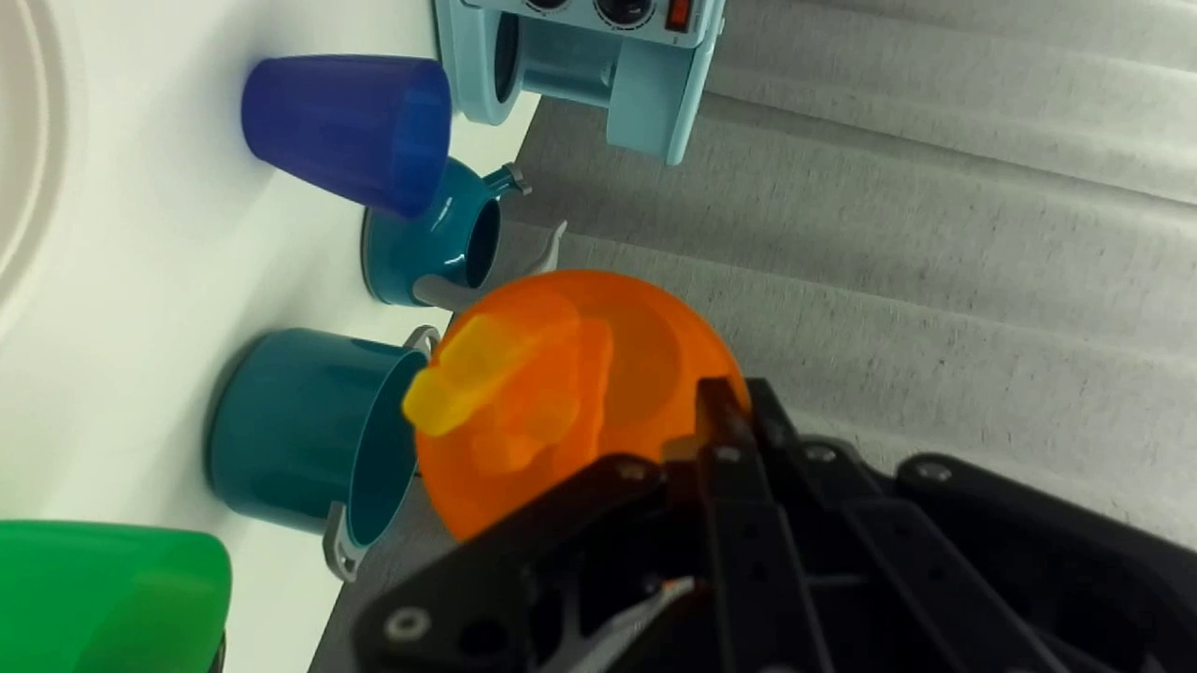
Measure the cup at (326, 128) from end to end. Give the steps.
True size ≈ 10.1 cm
Endpoints: (241, 120), (447, 141)
Size in the image = √((447 - 241)² + (141 - 120)²) = 207 px
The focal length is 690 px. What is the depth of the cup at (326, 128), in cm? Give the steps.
Distance = focal length · true size / size in the image = 690 · 10.1 / 207 = 33.7 cm
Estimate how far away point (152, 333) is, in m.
0.30
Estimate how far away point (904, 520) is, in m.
0.10
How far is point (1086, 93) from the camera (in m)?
1.45
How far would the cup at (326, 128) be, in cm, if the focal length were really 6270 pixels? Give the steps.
Distance = focal length · true size / size in the image = 6270 · 10.1 / 207 = 305.9 cm
